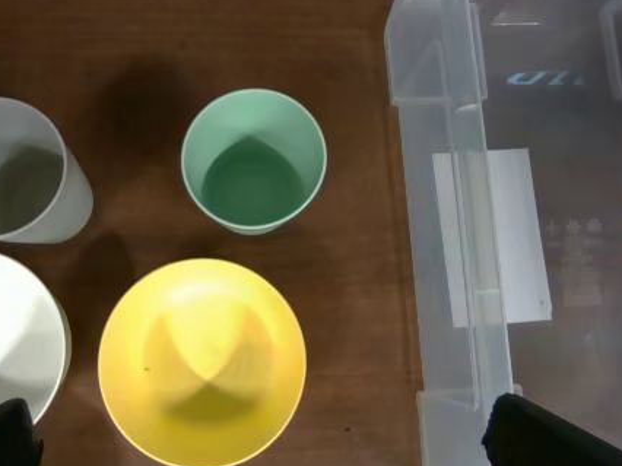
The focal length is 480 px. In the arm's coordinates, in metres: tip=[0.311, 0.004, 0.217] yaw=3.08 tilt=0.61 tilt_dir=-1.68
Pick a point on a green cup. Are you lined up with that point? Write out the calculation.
Green cup: pixel (254, 151)
Going straight down, the gripper lands at: (253, 356)
Offset right in the image ≈ -0.002 m
Offset up in the image ≈ 0.138 m
Image right, in the arm's axes = (cos(yaw), sin(yaw)) = (cos(3.08), sin(3.08)) = (-0.998, 0.062)
Image up, in the arm's axes = (-sin(yaw), cos(yaw)) = (-0.062, -0.998)
Move = offset right · image right + offset up · image up = -0.002 · (-0.998, 0.062) + 0.138 · (-0.062, -0.998) = (-0.007, -0.138) m
New position = tip + move = (0.311, 0.004) + (-0.007, -0.138) = (0.304, -0.134) m
Length of the move = √((-0.007)² + (-0.138)²) = 0.138 m
Lined up (within 0.02 m)? 0.138 ≥ 0.02, so no
